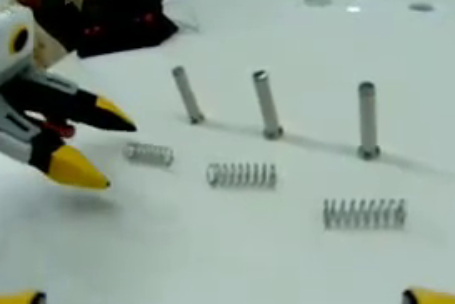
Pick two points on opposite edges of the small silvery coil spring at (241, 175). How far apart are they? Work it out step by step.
True size ~ 5.2 cm
Opposite edges: (207, 175), (275, 175)
Size in the image = 275 - 207 = 68 px
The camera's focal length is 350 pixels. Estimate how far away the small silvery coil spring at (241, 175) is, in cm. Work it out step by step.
Distance = focal length * true size / size in the image = 350 * 5.2 / 68 = 26.8 cm
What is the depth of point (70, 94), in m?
0.304
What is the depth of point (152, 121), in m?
0.371
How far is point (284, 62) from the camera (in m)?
0.396
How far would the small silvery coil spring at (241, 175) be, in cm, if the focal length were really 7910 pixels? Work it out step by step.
Distance = focal length * true size / size in the image = 7910 * 5.2 / 68 = 604.9 cm
